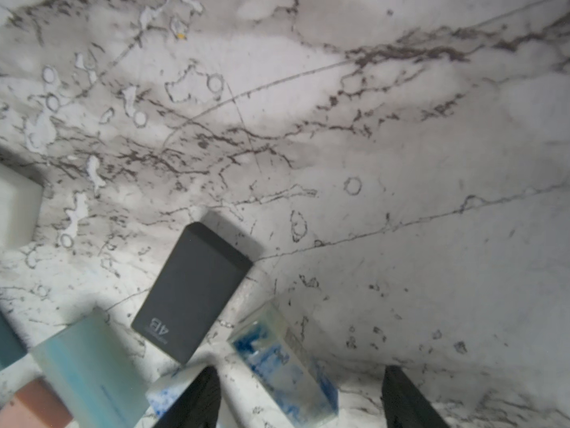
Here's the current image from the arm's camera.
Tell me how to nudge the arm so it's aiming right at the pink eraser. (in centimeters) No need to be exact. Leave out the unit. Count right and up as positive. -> -12, -3
